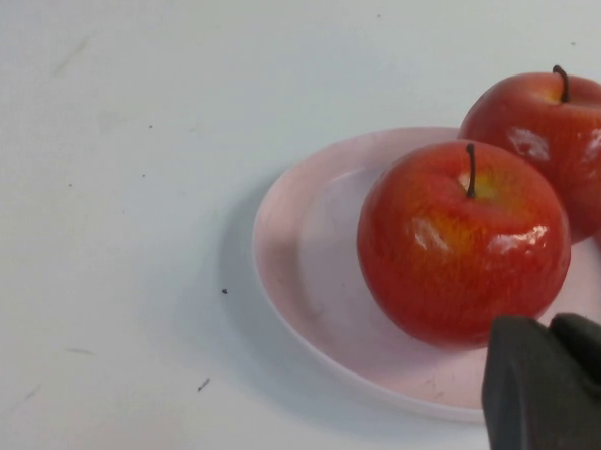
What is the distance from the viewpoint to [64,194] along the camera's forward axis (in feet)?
1.103

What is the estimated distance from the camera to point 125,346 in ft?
0.846

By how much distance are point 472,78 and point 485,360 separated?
24.1 cm

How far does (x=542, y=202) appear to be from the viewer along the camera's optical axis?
0.210m

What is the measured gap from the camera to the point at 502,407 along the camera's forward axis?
104 mm

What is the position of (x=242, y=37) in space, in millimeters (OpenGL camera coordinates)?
(-45, 147, -479)

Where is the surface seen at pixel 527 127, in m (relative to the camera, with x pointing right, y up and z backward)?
(0.091, 0.039, -0.244)

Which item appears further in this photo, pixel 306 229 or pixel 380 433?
pixel 306 229

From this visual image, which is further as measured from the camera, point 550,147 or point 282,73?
point 282,73

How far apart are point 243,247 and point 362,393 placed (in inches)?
3.91

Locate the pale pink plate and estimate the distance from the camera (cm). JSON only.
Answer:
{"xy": [309, 285], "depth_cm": 27.8}

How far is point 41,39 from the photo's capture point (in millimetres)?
485

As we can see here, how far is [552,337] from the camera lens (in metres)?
0.098

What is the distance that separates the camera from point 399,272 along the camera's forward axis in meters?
0.212

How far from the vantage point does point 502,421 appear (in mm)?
104

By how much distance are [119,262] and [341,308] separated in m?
0.111

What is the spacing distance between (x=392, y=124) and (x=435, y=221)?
0.189m

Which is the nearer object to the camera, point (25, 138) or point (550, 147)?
point (550, 147)
